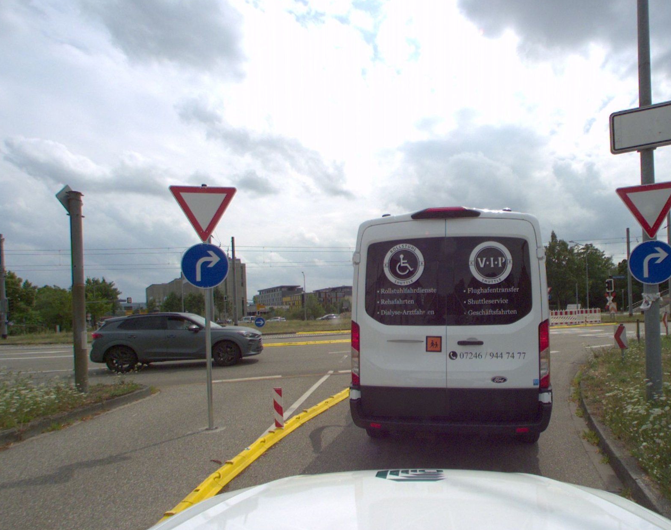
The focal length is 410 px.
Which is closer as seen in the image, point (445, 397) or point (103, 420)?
point (445, 397)

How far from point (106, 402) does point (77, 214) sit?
11.5ft

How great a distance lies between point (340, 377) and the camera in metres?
9.33

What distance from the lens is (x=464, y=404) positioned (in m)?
3.56

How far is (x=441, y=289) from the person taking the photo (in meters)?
3.78

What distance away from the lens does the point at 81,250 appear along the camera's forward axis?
8.64 metres

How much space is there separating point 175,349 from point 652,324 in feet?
88.2

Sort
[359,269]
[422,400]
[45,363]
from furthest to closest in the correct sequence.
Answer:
[45,363]
[359,269]
[422,400]

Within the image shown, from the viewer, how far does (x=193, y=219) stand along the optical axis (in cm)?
597

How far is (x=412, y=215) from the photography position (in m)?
4.13

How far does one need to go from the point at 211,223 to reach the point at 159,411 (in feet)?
10.4

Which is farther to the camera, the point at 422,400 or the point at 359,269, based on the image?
the point at 359,269

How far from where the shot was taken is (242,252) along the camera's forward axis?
19.2ft

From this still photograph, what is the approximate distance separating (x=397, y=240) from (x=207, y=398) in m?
5.38

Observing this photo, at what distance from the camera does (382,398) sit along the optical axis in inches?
154

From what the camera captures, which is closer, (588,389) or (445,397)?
(445,397)

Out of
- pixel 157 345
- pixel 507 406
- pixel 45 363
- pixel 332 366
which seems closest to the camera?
pixel 507 406

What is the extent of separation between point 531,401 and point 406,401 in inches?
45.6

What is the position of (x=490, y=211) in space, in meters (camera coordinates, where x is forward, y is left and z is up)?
(3.99, -1.57, 0.53)

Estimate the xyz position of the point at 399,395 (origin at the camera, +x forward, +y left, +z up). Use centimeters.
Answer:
(392, -64, -127)

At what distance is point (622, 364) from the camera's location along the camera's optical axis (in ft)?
24.8

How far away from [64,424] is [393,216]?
5.55m

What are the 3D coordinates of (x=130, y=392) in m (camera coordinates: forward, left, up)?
(8.01, 3.62, -2.31)
